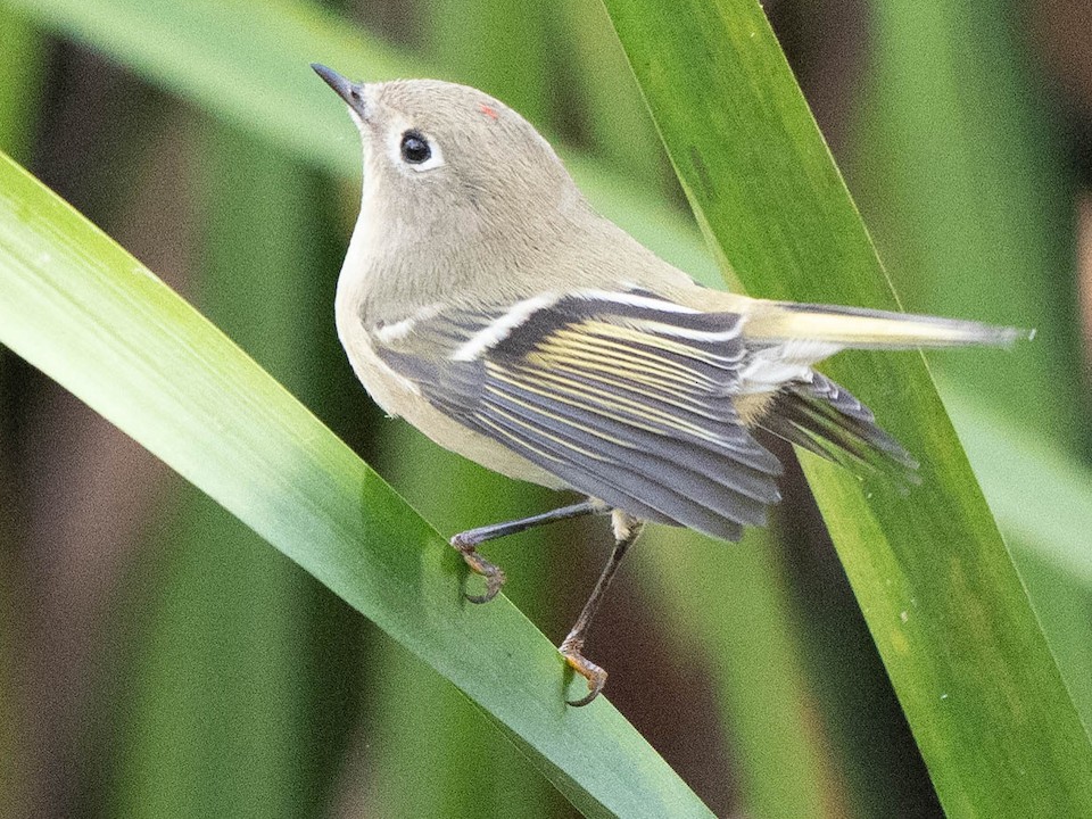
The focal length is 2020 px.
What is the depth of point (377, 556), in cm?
20.0
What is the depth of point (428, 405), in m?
0.241
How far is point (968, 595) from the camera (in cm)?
20.8
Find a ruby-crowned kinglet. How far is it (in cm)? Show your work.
Pixel: (581, 339)
Edges: (314, 66), (909, 470)
Size in pixels = √((909 − 314)² + (470 − 66)²) = 719 px
Actual size ≈ 8.6 cm
Distance from the camera = focal length × actual size ÷ size in pixels = 2020 × 8.6 ÷ 719 = 24.2 cm
